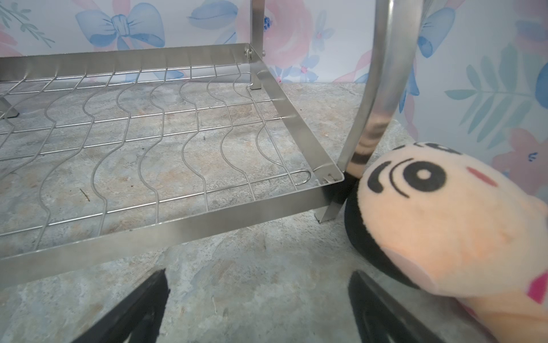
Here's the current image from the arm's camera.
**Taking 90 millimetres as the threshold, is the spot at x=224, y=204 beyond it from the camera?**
Yes

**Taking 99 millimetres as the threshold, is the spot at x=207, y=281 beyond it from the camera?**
Yes

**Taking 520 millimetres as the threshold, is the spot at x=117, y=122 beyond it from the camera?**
No

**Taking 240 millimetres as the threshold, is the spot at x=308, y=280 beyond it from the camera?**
No

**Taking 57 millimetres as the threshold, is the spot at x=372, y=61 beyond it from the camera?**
Yes

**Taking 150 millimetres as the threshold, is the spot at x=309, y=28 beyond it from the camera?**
Yes

